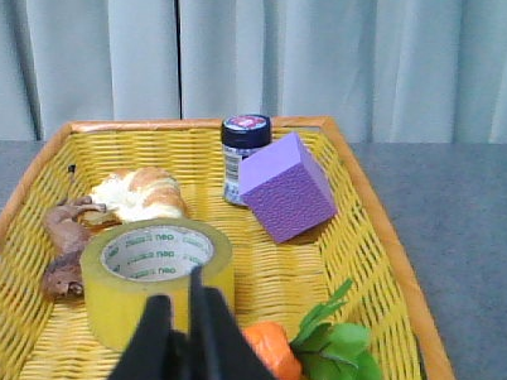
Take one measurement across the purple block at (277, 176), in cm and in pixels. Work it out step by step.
Physical size ≈ 8.4 cm
Opposite edges: (263, 147), (305, 231)
Size in pixels = sqrt((305 - 263)^2 + (231 - 147)^2) = 94 px
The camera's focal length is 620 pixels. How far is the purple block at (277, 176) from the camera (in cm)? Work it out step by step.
Distance from the camera = focal length * physical size / size in pixels = 620 * 8.4 / 94 = 55.4 cm
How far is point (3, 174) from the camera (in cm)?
72.9
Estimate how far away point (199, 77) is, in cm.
75.8
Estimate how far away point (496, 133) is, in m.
0.758
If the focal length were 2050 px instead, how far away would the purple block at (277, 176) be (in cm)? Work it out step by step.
Distance from the camera = focal length * physical size / size in pixels = 2050 * 8.4 / 94 = 183.2 cm
